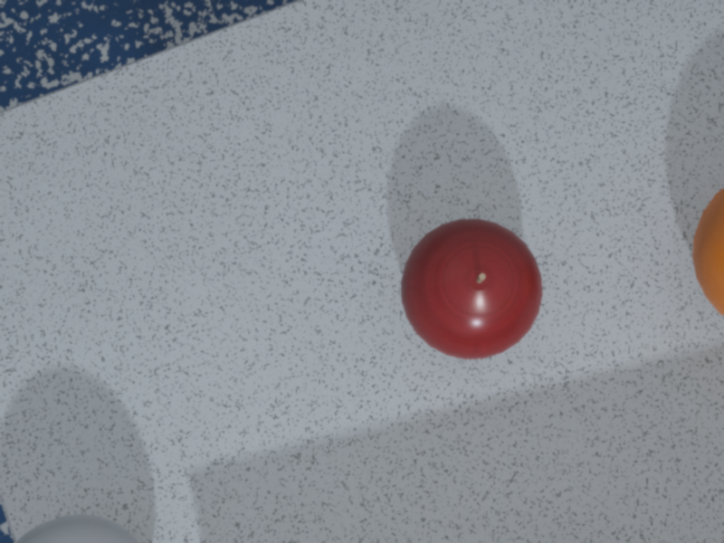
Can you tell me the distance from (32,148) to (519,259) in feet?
0.780

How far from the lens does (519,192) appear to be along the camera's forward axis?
428 mm

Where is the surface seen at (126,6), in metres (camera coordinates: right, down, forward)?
(-0.331, -0.372, 1.263)

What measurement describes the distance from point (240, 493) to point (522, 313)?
0.152 metres

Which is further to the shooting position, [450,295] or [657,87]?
[657,87]

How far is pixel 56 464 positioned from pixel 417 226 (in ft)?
0.654

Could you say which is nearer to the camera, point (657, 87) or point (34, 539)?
point (34, 539)

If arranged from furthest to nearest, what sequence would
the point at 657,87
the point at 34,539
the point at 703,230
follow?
the point at 657,87
the point at 703,230
the point at 34,539

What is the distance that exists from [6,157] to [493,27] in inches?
9.61

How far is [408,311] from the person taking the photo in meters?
0.384

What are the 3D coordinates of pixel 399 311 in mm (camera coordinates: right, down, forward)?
(18, 19, 420)

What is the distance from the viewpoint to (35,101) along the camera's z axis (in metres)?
0.435

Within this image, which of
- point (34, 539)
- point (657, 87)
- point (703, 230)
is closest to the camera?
point (34, 539)

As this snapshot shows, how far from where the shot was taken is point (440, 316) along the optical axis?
1.211 ft

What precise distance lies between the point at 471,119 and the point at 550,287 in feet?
0.292

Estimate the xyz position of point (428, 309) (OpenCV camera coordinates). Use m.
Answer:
(0.028, 0.016, 0.372)

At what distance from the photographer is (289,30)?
440 mm

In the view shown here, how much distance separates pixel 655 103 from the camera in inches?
17.10

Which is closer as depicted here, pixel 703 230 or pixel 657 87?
pixel 703 230

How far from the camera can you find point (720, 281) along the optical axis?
376 millimetres

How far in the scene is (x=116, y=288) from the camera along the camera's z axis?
16.61 inches

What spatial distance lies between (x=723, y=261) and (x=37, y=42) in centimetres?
111.6

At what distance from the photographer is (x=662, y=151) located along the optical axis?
0.431m
